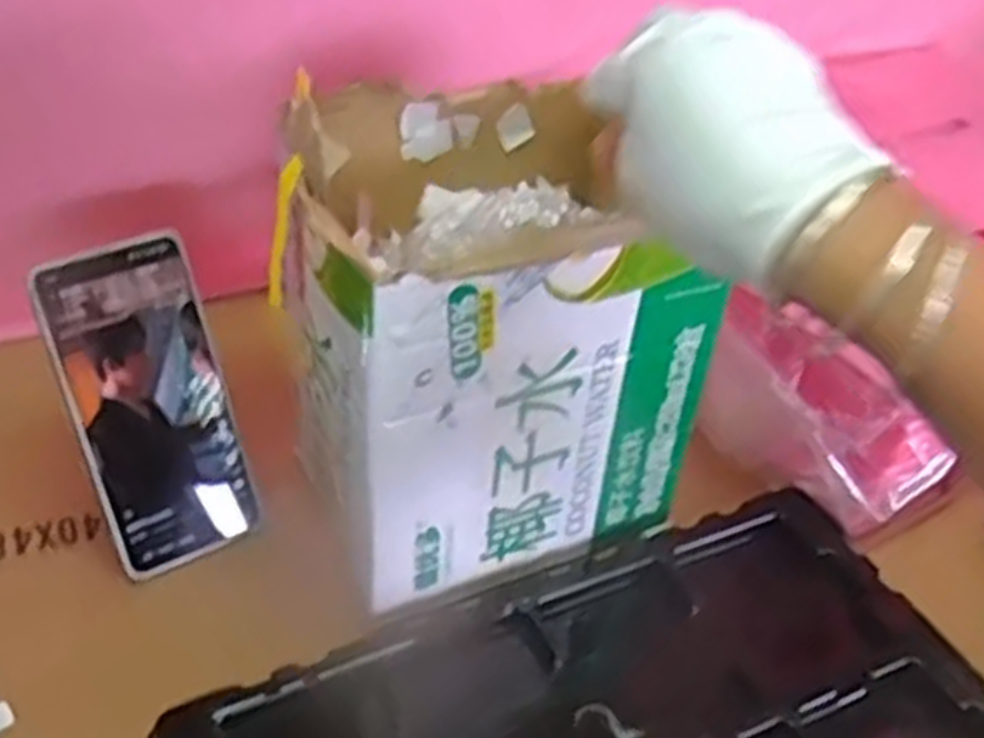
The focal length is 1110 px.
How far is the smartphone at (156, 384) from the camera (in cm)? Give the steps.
Edges: (99, 248), (196, 558)
Real size parallel to the image plane: about 16.3 cm
Apparent size = sqrt((196 - 99)^2 + (558 - 248)^2) = 325 px
Depth = focal length * real size / apparent size = 1110 * 16.3 / 325 = 55.7 cm
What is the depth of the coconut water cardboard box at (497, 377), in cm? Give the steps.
Edges: (497, 83), (497, 580)
Real size parallel to the image plane: about 24.6 cm
Apparent size = 580 - 83 = 497 px
Depth = focal length * real size / apparent size = 1110 * 24.6 / 497 = 54.9 cm
